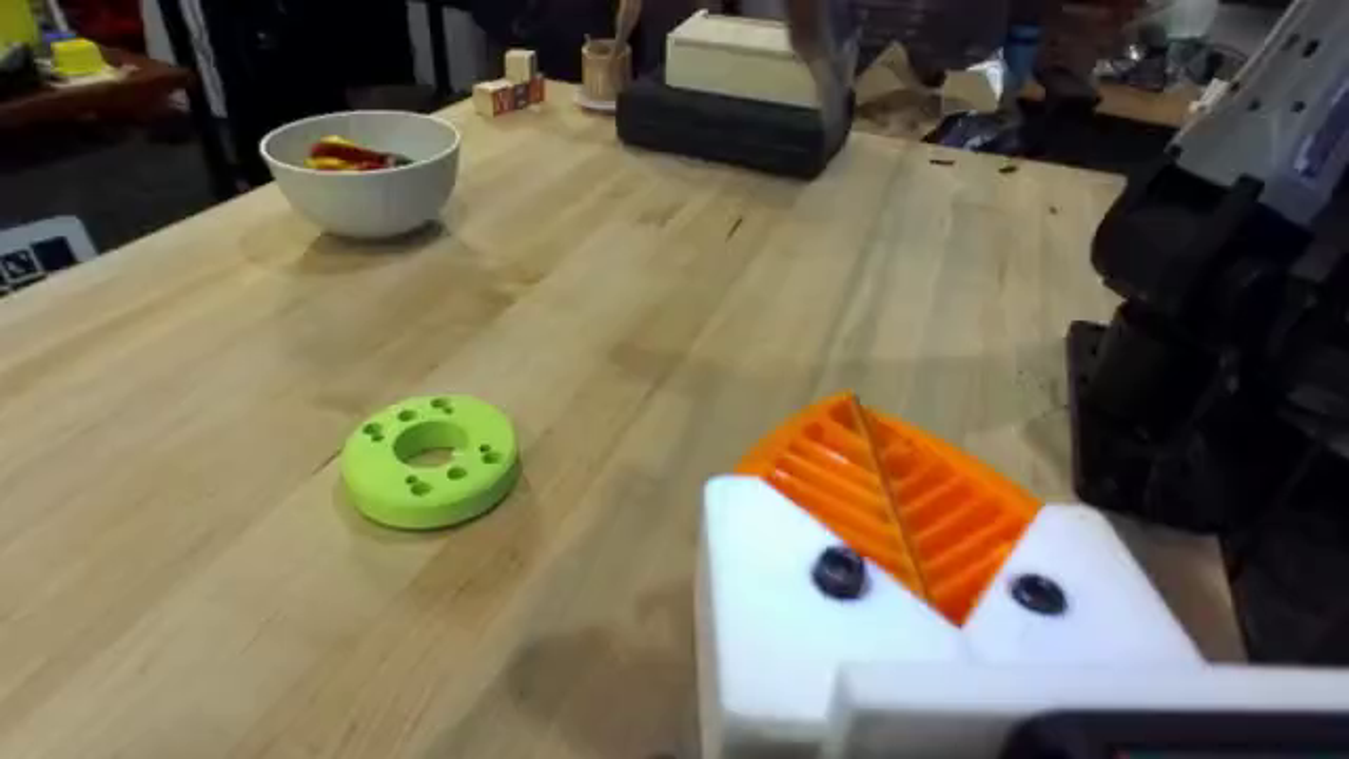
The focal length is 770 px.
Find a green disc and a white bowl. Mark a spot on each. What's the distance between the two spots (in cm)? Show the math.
Green disc: pixel (414, 494), depth: about 37.1 cm
White bowl: pixel (367, 203), depth: about 57.7 cm
Gap in the image plane: about 21.6 cm
Depth gap = 57.7 - 37.1 = 20.6 cm
Straight-line distance = sqrt(gap in the image plane^2 + depth gap^2) = sqrt(21.6^2 + 20.6^2) = 29.8 cm
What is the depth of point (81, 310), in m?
0.523
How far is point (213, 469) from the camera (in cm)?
40.6
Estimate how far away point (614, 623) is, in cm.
34.0
